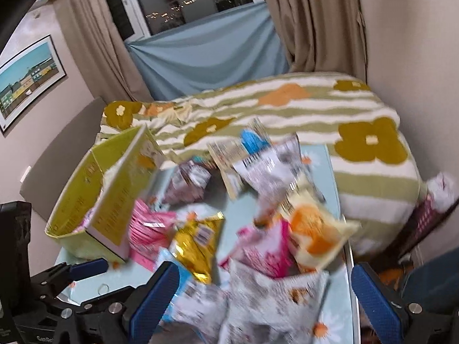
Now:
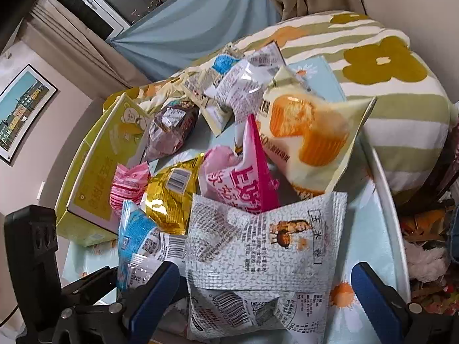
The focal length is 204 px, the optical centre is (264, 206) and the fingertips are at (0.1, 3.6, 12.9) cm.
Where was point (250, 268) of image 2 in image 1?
[279, 313]
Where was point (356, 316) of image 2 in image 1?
[328, 343]
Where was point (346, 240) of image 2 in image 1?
[324, 299]
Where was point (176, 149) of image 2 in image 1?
[194, 201]
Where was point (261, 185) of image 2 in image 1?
[281, 263]
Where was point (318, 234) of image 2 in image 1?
[312, 296]
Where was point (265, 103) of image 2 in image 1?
[288, 204]
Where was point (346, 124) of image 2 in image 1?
[339, 238]
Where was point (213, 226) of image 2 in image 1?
[253, 286]
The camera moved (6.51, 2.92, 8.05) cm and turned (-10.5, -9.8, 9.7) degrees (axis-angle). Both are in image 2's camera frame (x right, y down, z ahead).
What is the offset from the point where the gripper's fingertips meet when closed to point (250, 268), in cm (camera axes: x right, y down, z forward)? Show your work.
Same point in image 1: (279, 313)
Lens distortion: large, but it has little effect on this depth
With the camera's turn undone = (279, 313) rotated by (10.5, 9.8, -9.7) degrees = (327, 265)
Disparity in x = 327 - 250 = 77 px
Pixels from centre = 327 - 264 = 63 px
Depth = (focal length · move right - pixels from centre · move ahead) / disparity = (204 · 6.51 - 63 · 8.05) / 77 = (1328.04 - 507.15) / 77 = 820.89 / 77 = 10.7 cm
Right of the camera ≈ -0.7 cm
Down from the camera ≈ 3.4 cm
From the fingertips = (right, down, depth) - fingertips = (-0.7, 3.4, 10.7) - (0.1, 3.6, 12.9) = (-0.8, -0.2, -2.2) cm
Between the fingers? yes
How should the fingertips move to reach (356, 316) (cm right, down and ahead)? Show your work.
Same point in image 1: (328, 343)
Lens distortion: too large to triangulate
Depth by eye ≈ 11.2 cm
Right of the camera ≈ 6.2 cm
Down from the camera ≈ 7.4 cm
From the fingertips = (right, down, depth) - fingertips = (6.2, 7.4, 11.2) - (0.1, 3.6, 12.9) = (6.1, 3.8, -1.7) cm
Between the fingers? no
